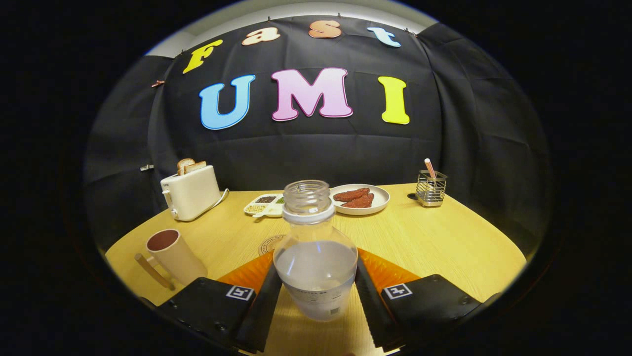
The extra depth of the table seen at (445, 237) over the bottle seen at (314, 256) is 14.3 cm.
The distance from the camera to the coaster seen at (270, 243) is 29.0 cm.
Looking through the camera, point (312, 200) is about 9.0 cm away.
